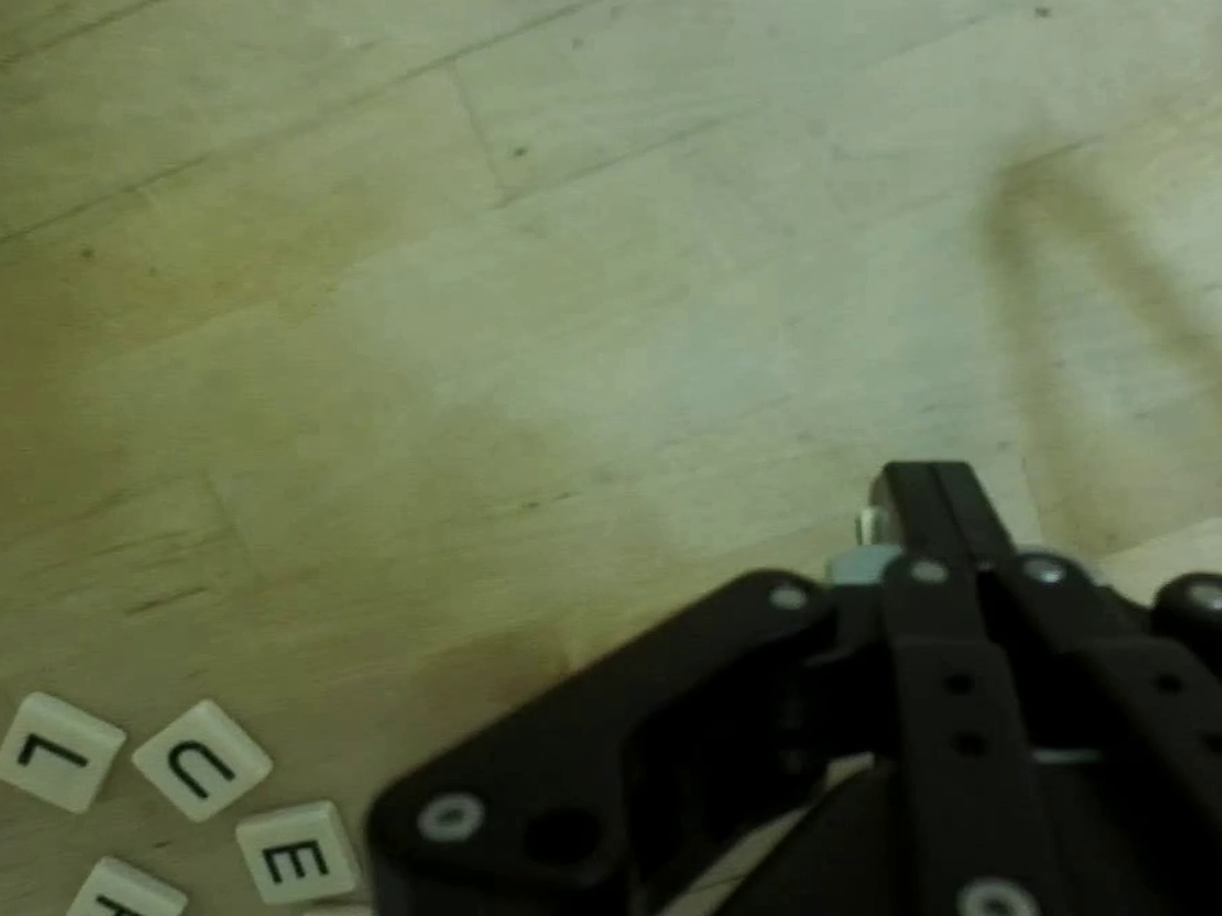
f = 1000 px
If the tile seen at [294, 842] and the block seen at [63, 743] were packed in a box in reverse order from how the photo shows them, which side would the tile seen at [294, 842] be on, right or left? Answer: left
From the camera's view, which side of the block seen at [63, 743] should I push, right or left, to slide it away from the tile seen at [294, 842]? Answer: right
